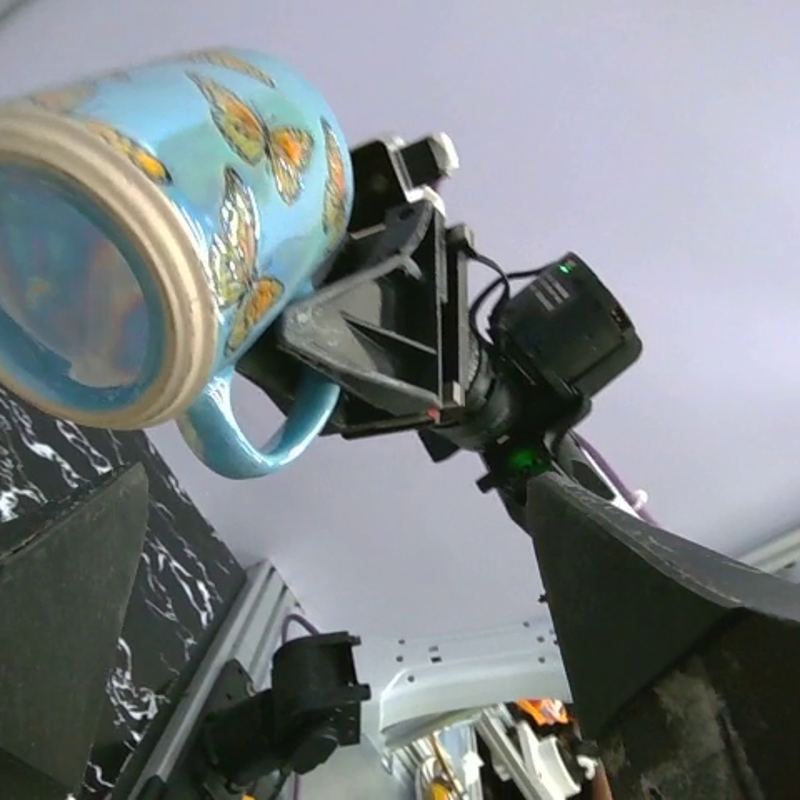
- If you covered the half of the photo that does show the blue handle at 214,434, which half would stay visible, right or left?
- Right
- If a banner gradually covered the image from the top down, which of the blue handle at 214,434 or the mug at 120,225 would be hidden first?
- The mug
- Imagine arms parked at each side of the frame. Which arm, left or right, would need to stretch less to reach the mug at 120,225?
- Left
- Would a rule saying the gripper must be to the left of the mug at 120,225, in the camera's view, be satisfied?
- No
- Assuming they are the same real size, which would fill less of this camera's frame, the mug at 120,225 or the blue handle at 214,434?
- The blue handle
